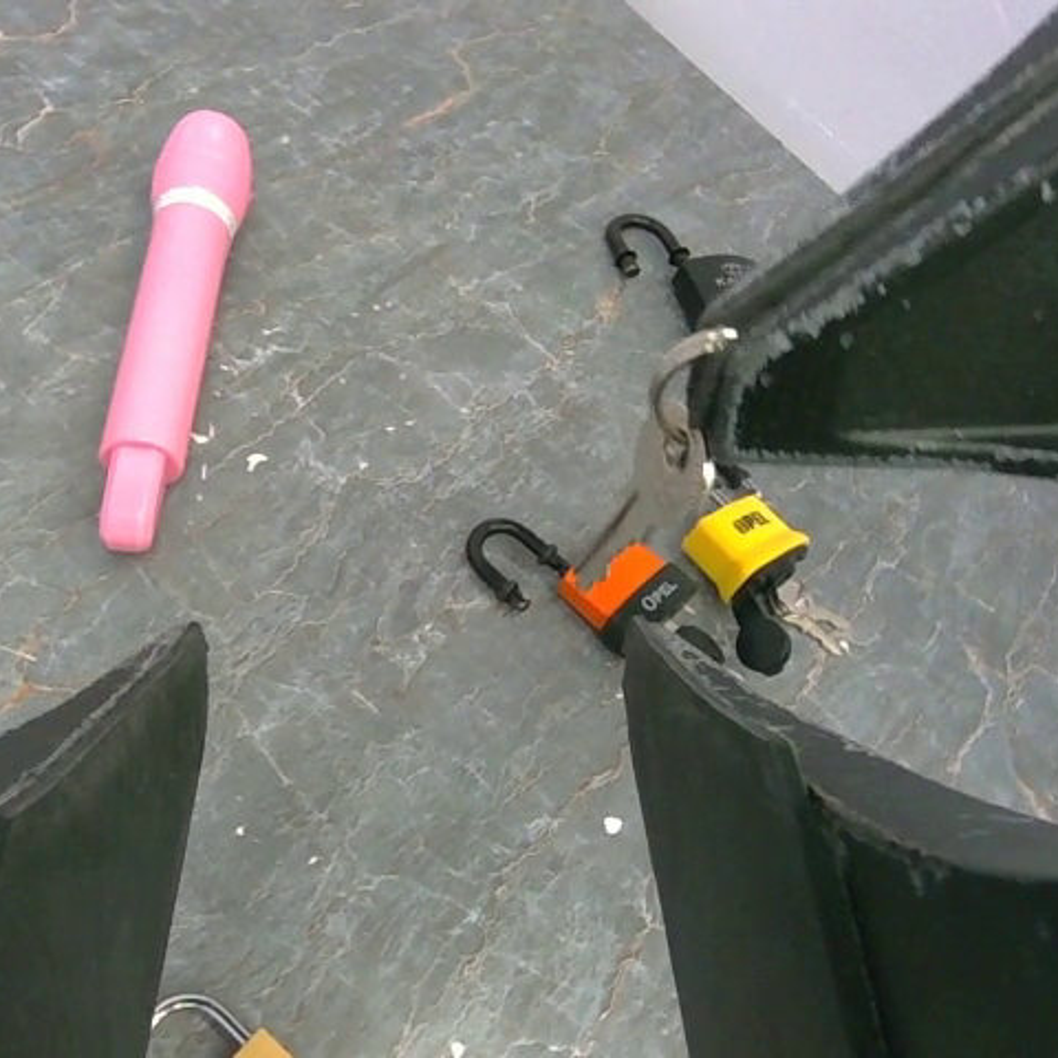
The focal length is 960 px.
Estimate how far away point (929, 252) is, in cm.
8.8
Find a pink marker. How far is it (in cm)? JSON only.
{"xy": [206, 166], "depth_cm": 43.2}
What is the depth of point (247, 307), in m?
0.449
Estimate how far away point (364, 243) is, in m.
0.498
